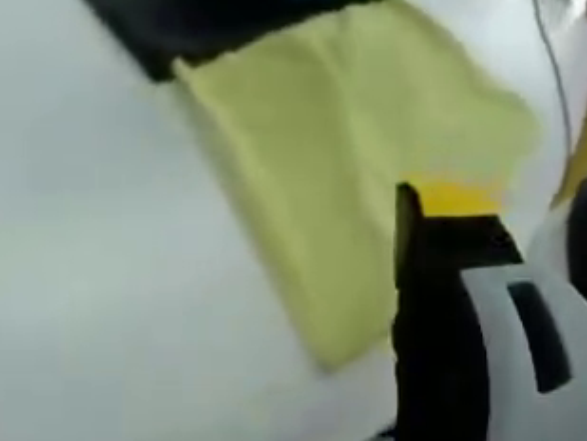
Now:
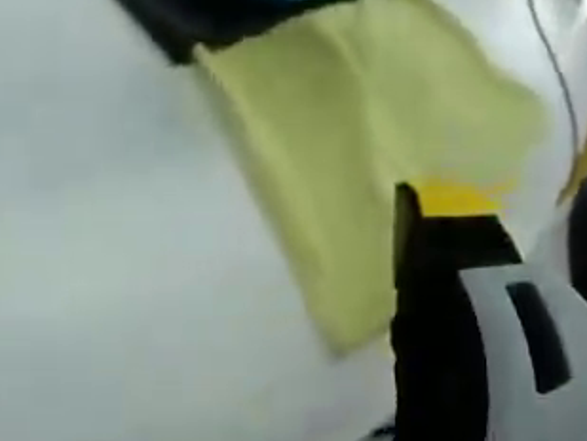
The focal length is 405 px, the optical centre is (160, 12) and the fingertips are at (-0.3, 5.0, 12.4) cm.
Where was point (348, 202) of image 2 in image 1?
[331, 215]
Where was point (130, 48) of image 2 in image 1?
[109, 64]
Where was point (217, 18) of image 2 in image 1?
[197, 31]
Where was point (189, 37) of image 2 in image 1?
[168, 51]
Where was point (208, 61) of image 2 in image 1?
[187, 77]
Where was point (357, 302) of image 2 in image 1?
[341, 317]
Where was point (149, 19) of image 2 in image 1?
[128, 35]
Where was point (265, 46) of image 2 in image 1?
[245, 60]
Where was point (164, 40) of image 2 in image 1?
[143, 56]
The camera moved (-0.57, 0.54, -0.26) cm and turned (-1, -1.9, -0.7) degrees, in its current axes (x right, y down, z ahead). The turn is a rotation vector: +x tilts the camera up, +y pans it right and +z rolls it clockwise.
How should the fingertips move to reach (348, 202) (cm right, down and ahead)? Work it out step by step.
Same point in image 1: (331, 215)
Lens distortion: too large to triangulate
Depth by eye ≈ 21.9 cm
Right of the camera ≈ 12.1 cm
Down from the camera ≈ 12.2 cm
From the fingertips = (right, down, depth) - fingertips = (12.1, 12.2, 21.9) - (-0.3, 5.0, 12.4) = (12.4, 7.2, 9.5) cm
Would closing now pinch that exact spot? no
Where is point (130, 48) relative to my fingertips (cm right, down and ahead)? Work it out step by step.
Same point in image 1: (109, 64)
Lens distortion: small
Corrected for the turn = (109, 64) rotated by (1, 1.9, 0.7) degrees = (122, 56)
Parallax in x = 122 - 130 = -8 px, too small to triangulate
Depth by eye ≈ 32.0 cm
Right of the camera = (x - centre x) * depth / focal length = (130 - 160) * 32.0 / 405 = -2.4 cm
Down from the camera = (y - centre y) * depth / focal length = (48 - 12) * 32.0 / 405 = 2.8 cm
From the fingertips = (right, down, depth) - fingertips = (-2.4, 2.8, 32.0) - (-0.3, 5.0, 12.4) = (-2.1, -2.2, 19.6) cm
Would closing now pinch that exact spot? no
